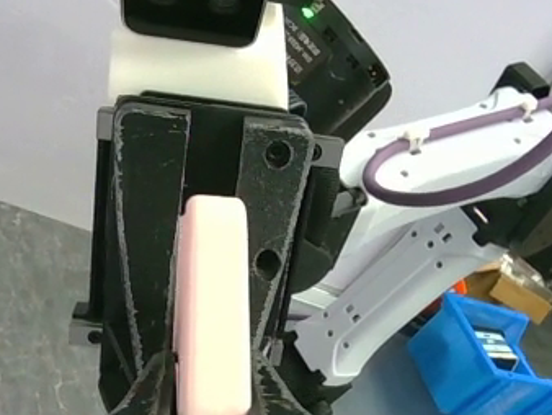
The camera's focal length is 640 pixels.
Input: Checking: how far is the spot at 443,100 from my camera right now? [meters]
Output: Roughly 0.836 m
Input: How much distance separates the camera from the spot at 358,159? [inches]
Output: Roughly 15.1 in
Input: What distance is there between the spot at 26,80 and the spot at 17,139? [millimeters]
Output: Roughly 77 mm
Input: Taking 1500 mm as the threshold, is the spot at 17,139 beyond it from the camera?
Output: No
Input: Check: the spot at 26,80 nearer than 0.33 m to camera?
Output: No
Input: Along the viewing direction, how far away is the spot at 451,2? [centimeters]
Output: Roughly 76.1 cm
